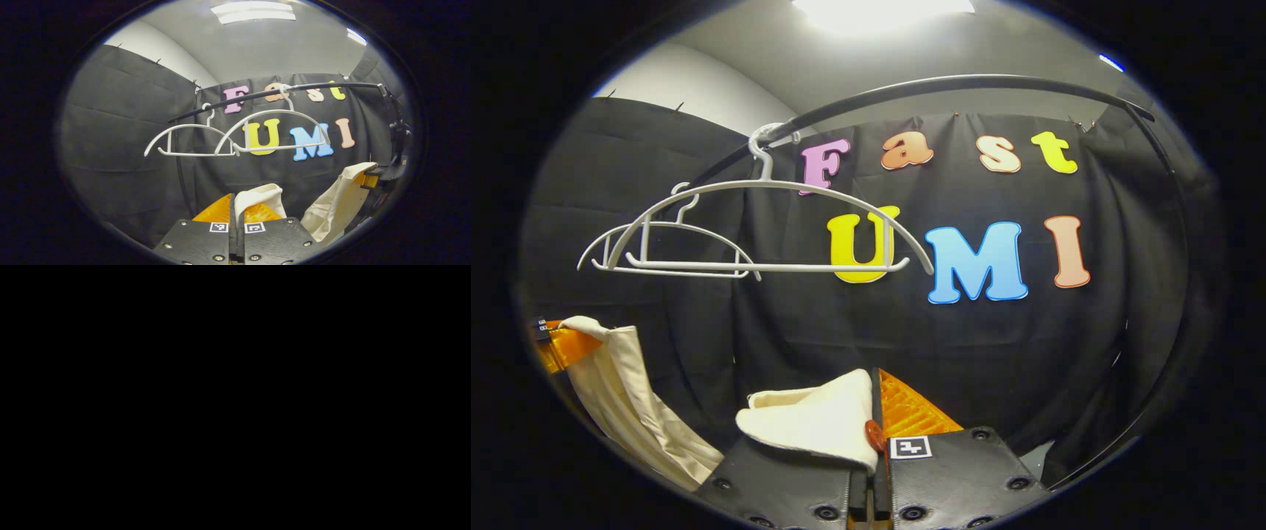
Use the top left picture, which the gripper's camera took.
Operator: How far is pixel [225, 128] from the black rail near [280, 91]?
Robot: 801 millimeters
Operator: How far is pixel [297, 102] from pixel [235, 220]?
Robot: 1101 millimeters
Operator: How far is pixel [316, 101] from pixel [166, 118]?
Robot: 1330 millimeters
